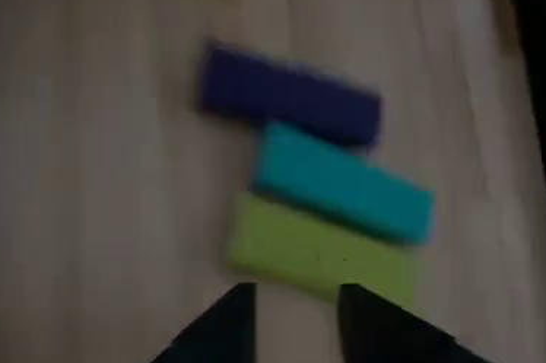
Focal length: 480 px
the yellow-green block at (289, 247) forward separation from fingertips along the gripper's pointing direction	0.06 metres
